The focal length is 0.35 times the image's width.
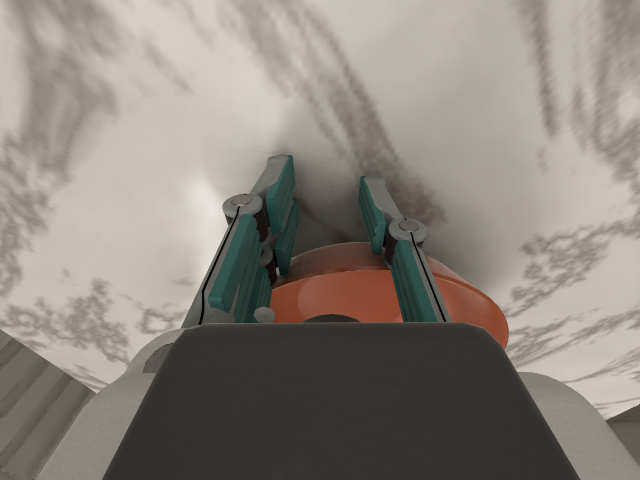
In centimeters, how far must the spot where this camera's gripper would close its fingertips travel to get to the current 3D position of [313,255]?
2.7

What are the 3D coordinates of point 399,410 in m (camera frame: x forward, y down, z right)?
(0.018, 0.012, 0.006)

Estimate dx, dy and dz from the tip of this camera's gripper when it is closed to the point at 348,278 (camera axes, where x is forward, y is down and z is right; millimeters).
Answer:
(51, 47, 17)

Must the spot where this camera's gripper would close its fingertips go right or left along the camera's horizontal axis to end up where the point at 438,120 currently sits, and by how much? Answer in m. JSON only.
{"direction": "right", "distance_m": 0.054}

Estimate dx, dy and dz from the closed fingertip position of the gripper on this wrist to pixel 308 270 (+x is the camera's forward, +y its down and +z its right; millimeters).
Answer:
(-17, 32, -9)

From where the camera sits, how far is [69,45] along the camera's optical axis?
105 millimetres

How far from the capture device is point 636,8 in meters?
0.095

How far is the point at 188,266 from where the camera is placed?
187mm

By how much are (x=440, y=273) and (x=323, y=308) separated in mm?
115

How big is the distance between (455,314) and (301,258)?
127 millimetres

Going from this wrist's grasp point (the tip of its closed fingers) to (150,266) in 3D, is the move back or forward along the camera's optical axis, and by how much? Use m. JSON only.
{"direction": "forward", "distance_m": 0.056}

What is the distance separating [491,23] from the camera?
0.324 feet

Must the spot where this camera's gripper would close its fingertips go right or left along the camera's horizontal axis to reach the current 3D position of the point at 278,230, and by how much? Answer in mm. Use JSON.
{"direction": "left", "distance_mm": 22}

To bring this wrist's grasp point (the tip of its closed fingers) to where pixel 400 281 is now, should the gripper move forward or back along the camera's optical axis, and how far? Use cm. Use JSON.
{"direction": "back", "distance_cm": 4.4}

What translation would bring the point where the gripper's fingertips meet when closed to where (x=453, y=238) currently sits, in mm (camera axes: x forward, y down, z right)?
(35, 17, 86)

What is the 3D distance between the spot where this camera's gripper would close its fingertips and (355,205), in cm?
2.7

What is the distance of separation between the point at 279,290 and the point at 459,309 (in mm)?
130

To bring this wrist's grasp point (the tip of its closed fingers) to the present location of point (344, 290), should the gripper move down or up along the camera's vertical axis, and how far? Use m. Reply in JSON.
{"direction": "down", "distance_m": 0.057}

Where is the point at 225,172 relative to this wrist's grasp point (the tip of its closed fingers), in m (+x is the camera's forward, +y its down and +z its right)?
(0.008, -0.020, -0.058)

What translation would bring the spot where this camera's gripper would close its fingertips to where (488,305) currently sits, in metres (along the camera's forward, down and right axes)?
(-0.004, 0.052, 0.084)
